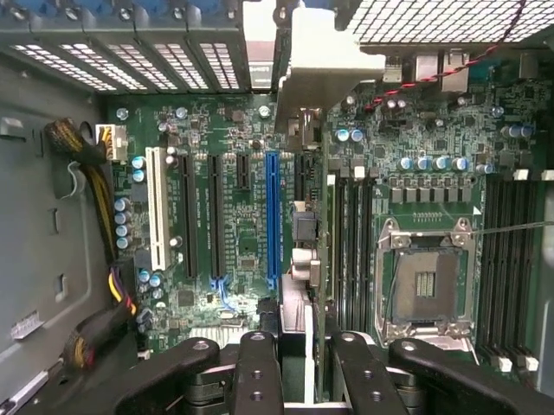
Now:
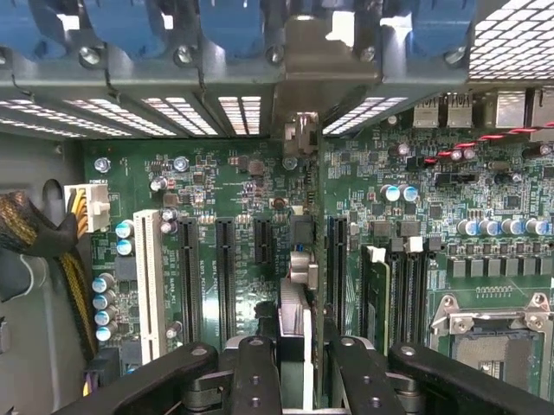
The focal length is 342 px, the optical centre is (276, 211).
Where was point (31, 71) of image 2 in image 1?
[92, 22]
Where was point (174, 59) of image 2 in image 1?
[172, 16]
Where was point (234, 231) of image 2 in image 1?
[221, 165]
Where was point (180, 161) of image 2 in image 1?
[181, 111]
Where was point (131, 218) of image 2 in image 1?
[143, 153]
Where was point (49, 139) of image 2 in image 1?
[85, 90]
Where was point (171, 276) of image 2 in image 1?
[174, 200]
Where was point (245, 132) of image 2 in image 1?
[228, 87]
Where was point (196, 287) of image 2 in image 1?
[192, 208]
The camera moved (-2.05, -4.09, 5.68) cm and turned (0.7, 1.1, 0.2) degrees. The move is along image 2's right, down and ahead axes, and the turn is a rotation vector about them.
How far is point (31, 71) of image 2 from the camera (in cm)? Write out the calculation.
In image 1: (92, 22)
Lens distortion: small
Without the rotation = (92, 22) rotated by (-0.7, -1.1, -0.2) degrees = (84, 26)
Shift in x = 84 − 31 = 53 px
Pixels from centre = 84 − 276 = -192 px
Depth = (focal length × move right − pixels from centre × move ahead) ÷ shift = (342 × (-2.05) − (-192) × 5.68) ÷ 53 = (-701.1 − (-1090.56)) ÷ 53 = 389.46 ÷ 53 = 7.3 cm
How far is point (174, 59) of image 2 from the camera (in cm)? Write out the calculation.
In image 1: (172, 16)
Lens distortion: small
Without the rotation = (172, 16) rotated by (-0.7, -1.1, -0.2) degrees = (165, 21)
Shift in y = 21 − 59 = -38 px
Pixels from centre = 21 − 211 = -190 px
Depth = (focal length × move down − pixels from centre × move ahead) ÷ shift = (342 × (-4.09) − (-190) × 5.68) ÷ (-38) = (-1398.78 − (-1079.2)) ÷ (-38) = -319.58 ÷ (-38) = 8.4 cm
